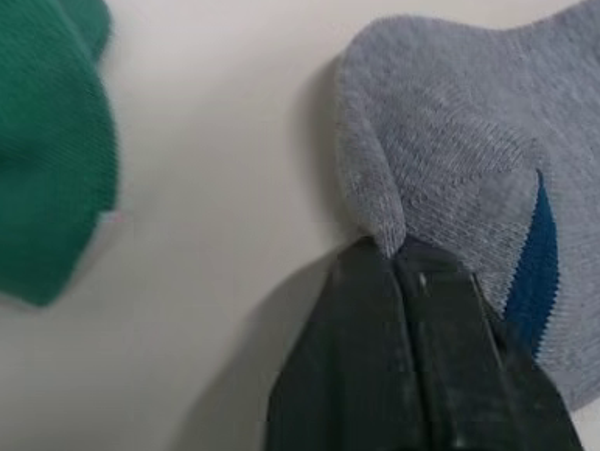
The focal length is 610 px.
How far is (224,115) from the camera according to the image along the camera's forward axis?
104 millimetres

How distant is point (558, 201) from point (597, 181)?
13 mm

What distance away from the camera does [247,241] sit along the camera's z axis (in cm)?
9.7

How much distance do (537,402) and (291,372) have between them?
0.03m

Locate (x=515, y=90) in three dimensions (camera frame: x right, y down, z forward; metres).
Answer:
(0.041, -0.026, 0.115)

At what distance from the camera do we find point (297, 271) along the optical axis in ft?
0.32

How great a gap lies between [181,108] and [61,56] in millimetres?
21

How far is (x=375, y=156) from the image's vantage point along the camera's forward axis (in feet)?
0.32

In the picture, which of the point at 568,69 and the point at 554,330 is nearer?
the point at 554,330

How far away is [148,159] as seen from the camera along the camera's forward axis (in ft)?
0.32

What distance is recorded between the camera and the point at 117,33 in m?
0.10

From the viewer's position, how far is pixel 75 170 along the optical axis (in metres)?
0.09

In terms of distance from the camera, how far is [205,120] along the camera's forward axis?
103 millimetres

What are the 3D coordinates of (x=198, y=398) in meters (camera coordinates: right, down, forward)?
(-0.014, 0.024, 0.086)

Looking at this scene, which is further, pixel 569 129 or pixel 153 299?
pixel 569 129

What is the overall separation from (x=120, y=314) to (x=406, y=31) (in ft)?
0.23

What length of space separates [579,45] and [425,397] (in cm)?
9.9

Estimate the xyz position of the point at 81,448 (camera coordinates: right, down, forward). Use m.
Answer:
(-0.028, 0.028, 0.080)

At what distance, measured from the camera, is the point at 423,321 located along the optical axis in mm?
70

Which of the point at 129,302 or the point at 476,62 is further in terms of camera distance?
the point at 476,62
